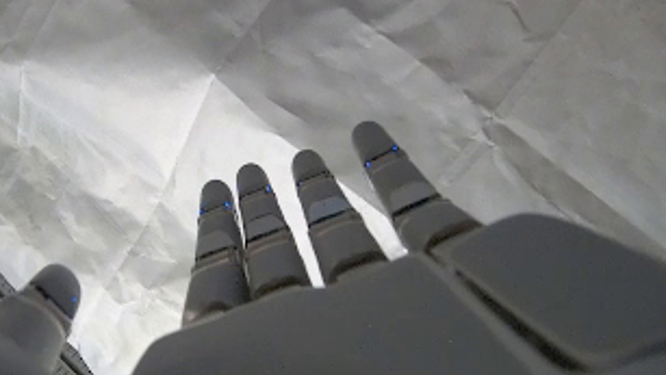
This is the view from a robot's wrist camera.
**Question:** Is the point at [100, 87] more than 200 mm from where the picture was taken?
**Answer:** yes

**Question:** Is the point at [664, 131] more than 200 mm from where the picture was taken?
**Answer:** yes

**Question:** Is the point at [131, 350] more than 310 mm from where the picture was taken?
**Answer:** yes

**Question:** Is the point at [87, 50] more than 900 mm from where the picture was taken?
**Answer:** no

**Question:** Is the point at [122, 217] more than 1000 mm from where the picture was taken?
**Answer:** no

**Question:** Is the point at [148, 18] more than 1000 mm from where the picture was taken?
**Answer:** no

